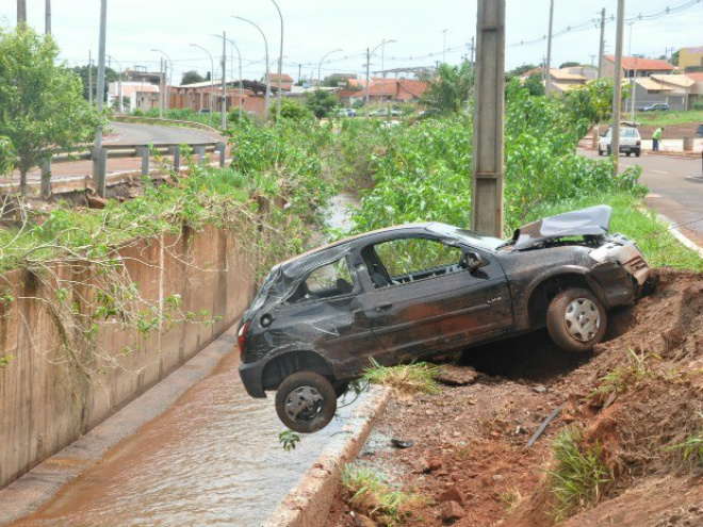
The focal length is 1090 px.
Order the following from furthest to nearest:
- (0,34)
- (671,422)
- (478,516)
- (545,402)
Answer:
(0,34)
(545,402)
(478,516)
(671,422)

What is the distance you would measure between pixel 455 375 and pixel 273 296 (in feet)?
6.54

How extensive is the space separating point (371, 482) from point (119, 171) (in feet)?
66.0

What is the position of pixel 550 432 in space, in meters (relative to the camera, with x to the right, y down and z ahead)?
(1.53, 1.30, 8.40)

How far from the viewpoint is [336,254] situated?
10.4m

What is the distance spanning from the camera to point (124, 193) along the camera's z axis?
24.8m

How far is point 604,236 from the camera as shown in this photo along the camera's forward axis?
33.9ft

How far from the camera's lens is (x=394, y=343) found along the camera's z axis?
10.2 meters

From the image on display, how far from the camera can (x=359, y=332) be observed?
399 inches

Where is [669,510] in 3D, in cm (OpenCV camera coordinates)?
(144, 112, 496)

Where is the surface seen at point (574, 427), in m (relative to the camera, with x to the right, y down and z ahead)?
(1.38, 1.01, 6.74)

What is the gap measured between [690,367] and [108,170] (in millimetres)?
23892

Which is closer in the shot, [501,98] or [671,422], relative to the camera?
[671,422]

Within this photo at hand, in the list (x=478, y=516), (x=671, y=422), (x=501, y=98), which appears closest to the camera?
(x=671, y=422)

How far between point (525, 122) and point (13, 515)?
15.6 m

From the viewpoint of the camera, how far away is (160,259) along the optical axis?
63.4 ft

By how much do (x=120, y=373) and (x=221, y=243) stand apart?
6.61 m

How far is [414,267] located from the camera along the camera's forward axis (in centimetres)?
1396

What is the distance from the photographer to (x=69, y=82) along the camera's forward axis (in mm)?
22016

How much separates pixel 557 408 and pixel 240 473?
6.83m

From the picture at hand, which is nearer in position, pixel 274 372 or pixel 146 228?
pixel 274 372

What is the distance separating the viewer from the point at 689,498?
16.5 ft

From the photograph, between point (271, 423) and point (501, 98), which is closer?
point (501, 98)
